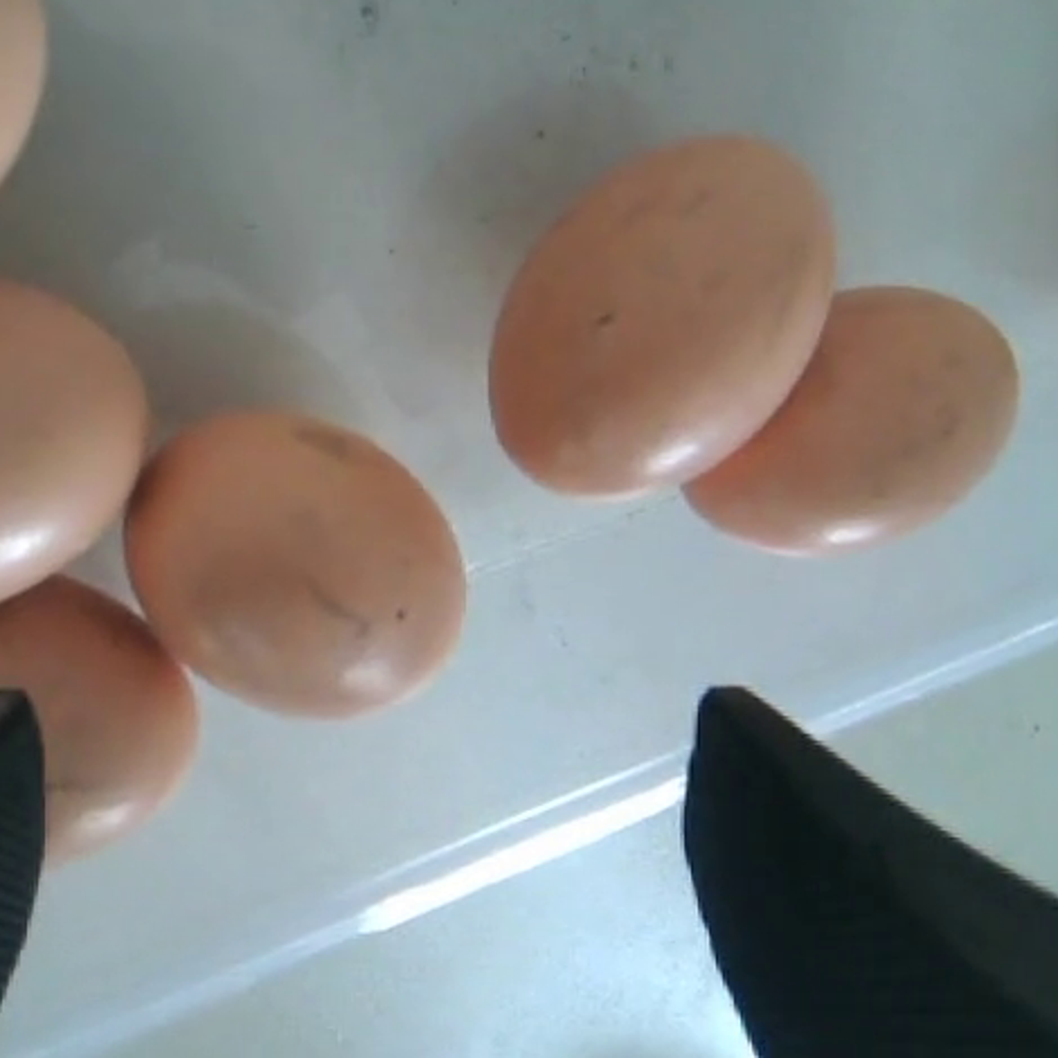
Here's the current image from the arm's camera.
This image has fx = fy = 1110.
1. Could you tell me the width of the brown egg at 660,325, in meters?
0.058 m.
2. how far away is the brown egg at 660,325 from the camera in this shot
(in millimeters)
152 mm.
